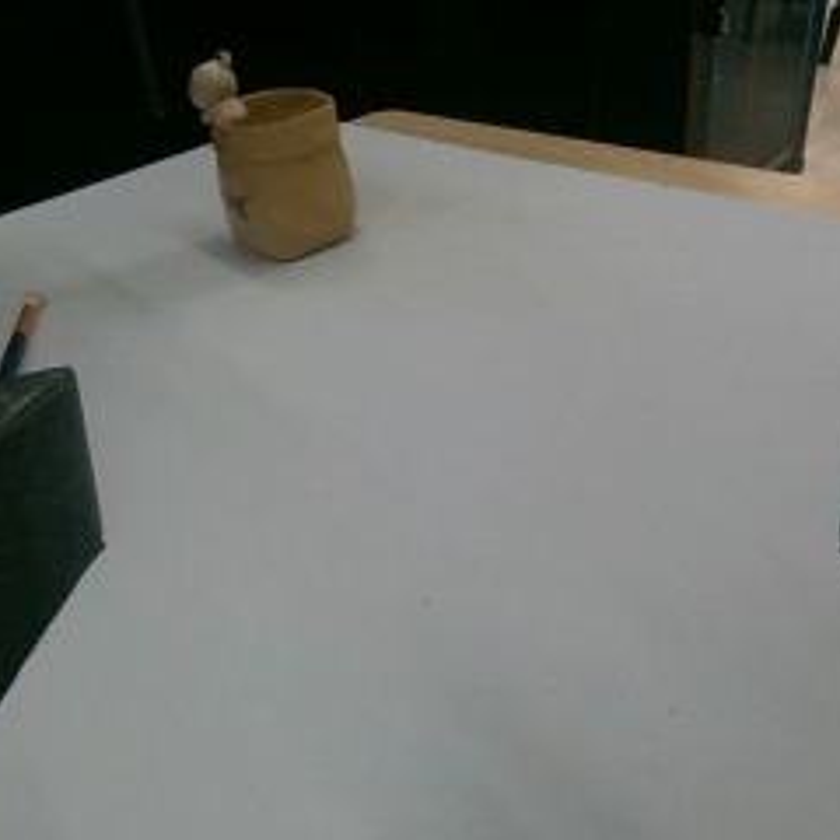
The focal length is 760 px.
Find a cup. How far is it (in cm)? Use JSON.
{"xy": [285, 173], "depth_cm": 40.5}
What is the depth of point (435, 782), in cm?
17.9
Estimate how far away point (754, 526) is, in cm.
22.8
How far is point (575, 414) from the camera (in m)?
0.285
